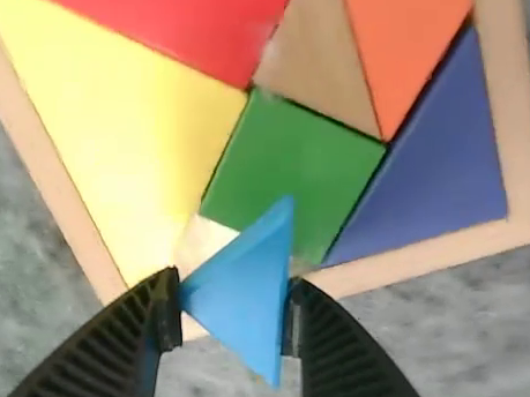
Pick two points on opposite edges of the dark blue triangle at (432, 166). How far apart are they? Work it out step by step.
Physical span ≈ 3.5 cm
Edges: (391, 143), (506, 208)
Span in pixels = sqrt((506 - 391)^2 + (208 - 143)^2) = 132 px
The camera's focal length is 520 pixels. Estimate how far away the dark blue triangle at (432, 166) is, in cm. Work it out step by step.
Depth = focal length * physical span / span in pixels = 520 * 3.5 / 132 = 13.8 cm
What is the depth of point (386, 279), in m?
0.146
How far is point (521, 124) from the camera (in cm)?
12.9
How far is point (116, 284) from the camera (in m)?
0.153
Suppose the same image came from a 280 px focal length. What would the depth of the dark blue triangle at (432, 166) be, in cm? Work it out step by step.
Depth = focal length * physical span / span in pixels = 280 * 3.5 / 132 = 7.4 cm
